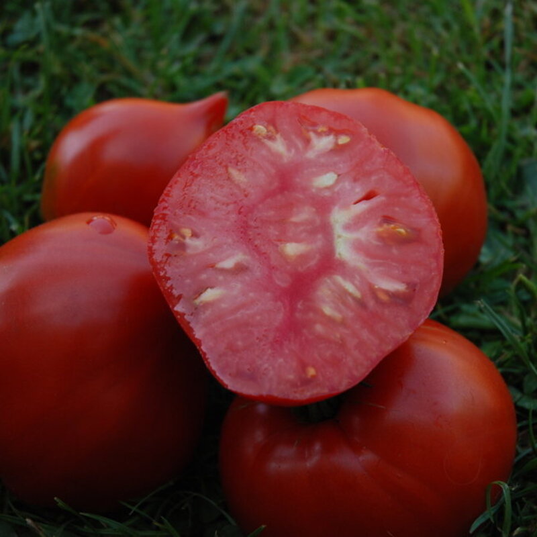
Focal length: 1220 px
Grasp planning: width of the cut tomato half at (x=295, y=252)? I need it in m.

I'd put it at 0.082 metres.

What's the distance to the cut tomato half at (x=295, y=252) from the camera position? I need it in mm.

The cut tomato half at (x=295, y=252) sits about 334 millimetres away.

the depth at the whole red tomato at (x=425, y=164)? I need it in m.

0.374 metres from the camera.

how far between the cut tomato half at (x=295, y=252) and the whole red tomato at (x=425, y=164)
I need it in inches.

That's roughly 2.5 inches.

